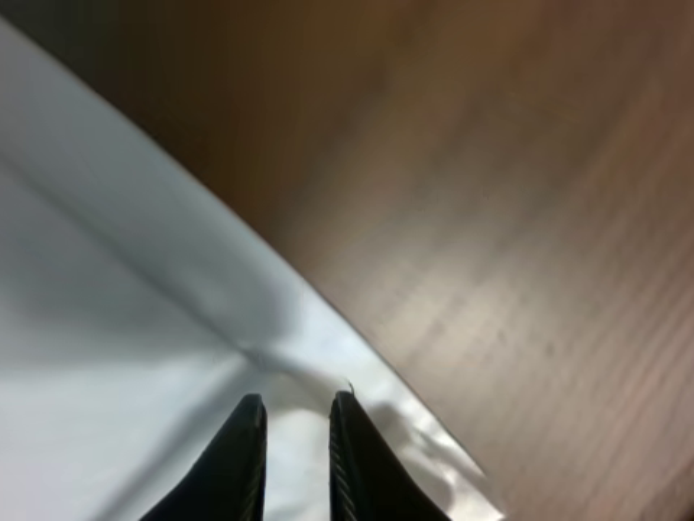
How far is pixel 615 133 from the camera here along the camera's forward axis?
0.12m

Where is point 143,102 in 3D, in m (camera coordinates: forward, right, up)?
(0.093, -0.042, 0.033)

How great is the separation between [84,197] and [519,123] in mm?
99

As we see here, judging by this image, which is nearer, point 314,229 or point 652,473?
point 314,229

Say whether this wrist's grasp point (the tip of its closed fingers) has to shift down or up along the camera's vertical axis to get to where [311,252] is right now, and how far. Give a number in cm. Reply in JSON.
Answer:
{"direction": "up", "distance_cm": 3.6}

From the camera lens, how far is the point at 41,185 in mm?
95

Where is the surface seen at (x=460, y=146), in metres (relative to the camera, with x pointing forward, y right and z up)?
(0.109, 0.025, 0.026)

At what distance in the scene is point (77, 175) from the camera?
0.10 meters

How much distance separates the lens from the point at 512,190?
0.378 ft

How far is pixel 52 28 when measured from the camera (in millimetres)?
86

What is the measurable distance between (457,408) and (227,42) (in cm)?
10.9

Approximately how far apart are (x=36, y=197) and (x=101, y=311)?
3.0 centimetres

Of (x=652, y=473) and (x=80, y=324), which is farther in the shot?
(x=652, y=473)

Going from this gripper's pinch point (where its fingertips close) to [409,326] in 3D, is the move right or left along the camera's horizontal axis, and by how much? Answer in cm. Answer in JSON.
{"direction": "right", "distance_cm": 2.6}

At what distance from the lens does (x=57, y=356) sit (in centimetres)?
10.7

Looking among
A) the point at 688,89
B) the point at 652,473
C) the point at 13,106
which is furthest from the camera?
the point at 652,473

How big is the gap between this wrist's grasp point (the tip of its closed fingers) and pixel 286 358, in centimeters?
2.7

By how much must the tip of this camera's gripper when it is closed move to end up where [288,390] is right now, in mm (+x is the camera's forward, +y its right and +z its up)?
(27, -5, 1)

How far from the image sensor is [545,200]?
0.386 feet

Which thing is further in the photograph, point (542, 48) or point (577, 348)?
point (577, 348)

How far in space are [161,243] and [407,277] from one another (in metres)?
0.06

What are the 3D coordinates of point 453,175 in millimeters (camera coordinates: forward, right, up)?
(111, 24, 20)

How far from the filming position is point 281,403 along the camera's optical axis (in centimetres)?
12.3

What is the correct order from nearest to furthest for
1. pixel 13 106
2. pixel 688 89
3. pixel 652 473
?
pixel 13 106 < pixel 688 89 < pixel 652 473

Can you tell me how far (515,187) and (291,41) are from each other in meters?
0.06

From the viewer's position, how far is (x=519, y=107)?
0.358 feet

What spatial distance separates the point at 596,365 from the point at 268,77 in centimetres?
11.6
